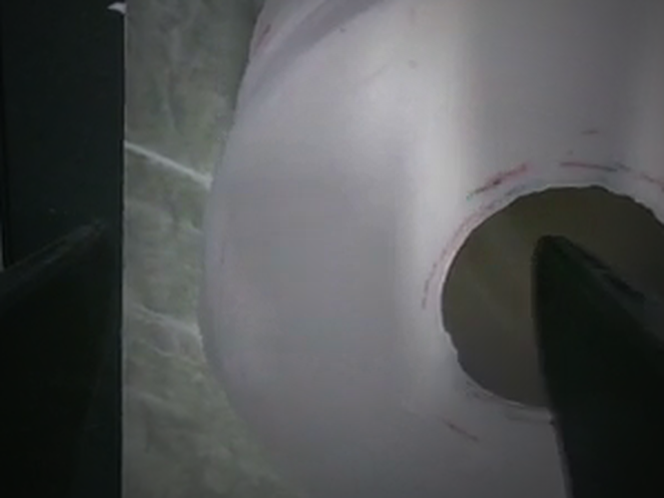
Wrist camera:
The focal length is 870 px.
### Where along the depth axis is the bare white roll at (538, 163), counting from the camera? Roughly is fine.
114 mm

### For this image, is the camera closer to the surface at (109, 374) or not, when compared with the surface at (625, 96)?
No

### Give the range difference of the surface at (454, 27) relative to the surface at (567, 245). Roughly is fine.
-28 mm

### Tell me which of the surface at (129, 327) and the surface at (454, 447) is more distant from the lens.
The surface at (129, 327)

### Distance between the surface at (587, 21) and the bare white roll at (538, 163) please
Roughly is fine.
19 mm

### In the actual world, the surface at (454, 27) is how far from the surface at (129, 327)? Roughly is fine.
190 mm

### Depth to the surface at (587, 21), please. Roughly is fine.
106 mm

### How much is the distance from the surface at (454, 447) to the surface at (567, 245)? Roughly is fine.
36 mm

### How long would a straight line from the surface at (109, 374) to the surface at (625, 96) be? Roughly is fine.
212 mm

